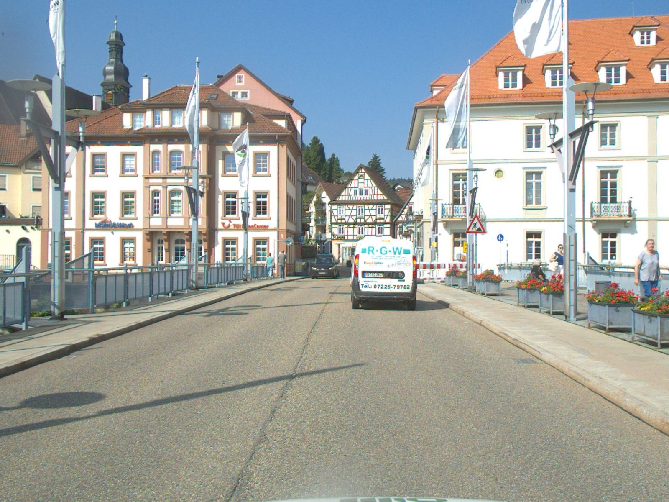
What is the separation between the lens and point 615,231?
134ft

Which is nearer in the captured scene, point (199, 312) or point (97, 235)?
point (199, 312)

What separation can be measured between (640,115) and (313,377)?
126ft

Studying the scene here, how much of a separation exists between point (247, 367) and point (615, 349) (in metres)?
5.42

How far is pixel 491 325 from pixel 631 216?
98.9ft

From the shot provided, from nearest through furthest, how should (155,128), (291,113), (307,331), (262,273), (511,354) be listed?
(511,354) → (307,331) → (262,273) → (155,128) → (291,113)

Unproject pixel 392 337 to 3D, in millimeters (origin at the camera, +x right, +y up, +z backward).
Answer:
(1030, -1467, -11972)

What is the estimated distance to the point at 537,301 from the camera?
57.7ft

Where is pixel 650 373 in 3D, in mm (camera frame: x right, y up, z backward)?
(3816, -1406, -8027)

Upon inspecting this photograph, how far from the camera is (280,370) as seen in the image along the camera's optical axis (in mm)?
8757

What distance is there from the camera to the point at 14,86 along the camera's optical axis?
13.1 metres

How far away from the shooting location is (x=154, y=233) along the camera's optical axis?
2117 inches

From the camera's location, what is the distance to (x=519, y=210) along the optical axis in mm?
41784

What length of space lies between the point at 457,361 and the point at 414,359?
61cm

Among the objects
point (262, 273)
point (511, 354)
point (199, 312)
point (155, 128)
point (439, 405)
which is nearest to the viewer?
point (439, 405)

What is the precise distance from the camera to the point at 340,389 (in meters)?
7.56

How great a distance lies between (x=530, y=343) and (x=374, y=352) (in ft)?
8.28

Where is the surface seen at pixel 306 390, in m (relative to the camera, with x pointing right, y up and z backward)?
(-0.31, -1.46, -7.47)

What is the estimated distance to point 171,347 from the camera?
35.9ft

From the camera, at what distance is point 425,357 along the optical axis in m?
9.90

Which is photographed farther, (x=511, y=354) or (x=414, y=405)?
(x=511, y=354)

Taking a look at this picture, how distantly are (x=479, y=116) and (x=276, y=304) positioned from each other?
26829 mm

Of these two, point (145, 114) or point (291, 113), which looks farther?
point (291, 113)
